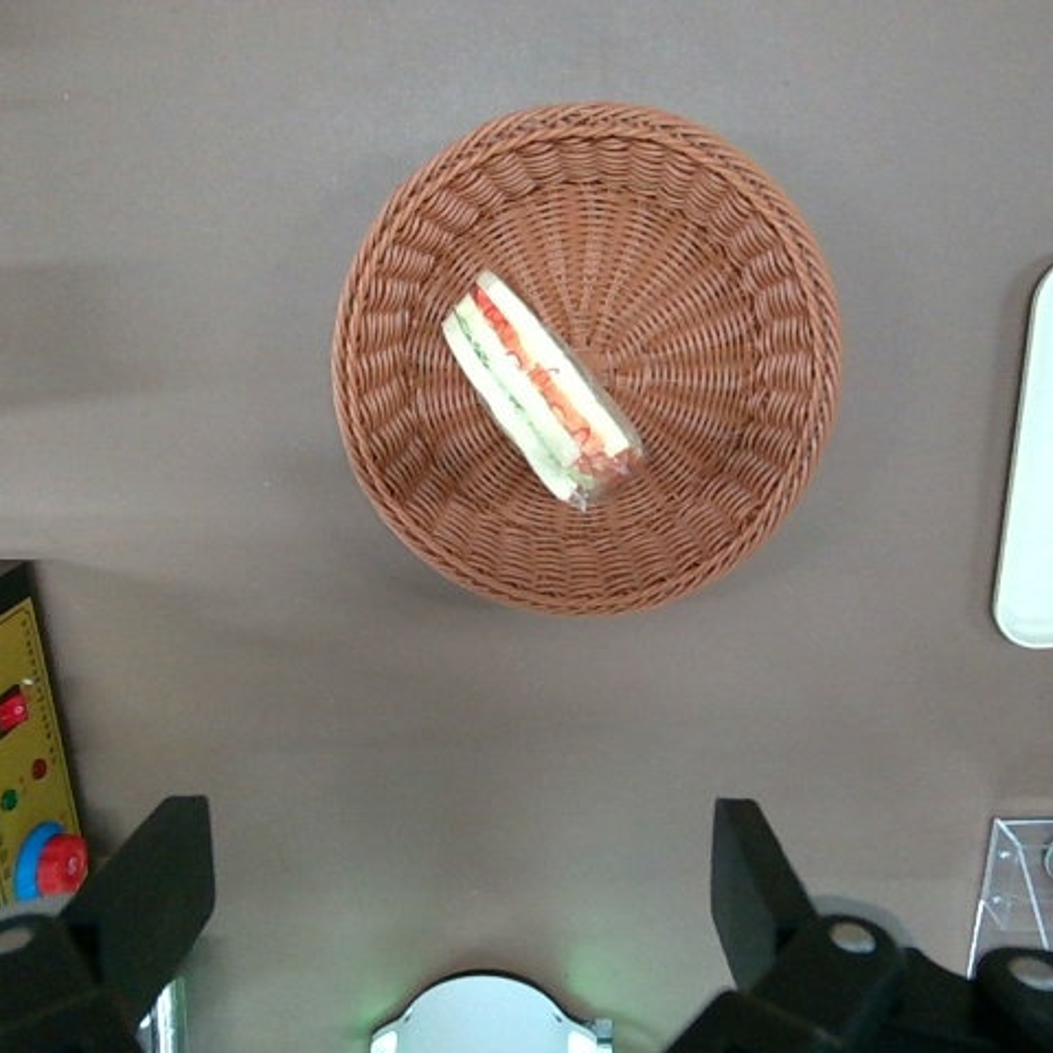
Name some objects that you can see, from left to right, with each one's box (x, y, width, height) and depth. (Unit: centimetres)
- brown wicker basket: [333, 103, 507, 511], 51.2 cm
- wrapped sandwich: [443, 272, 200, 237], 43.6 cm

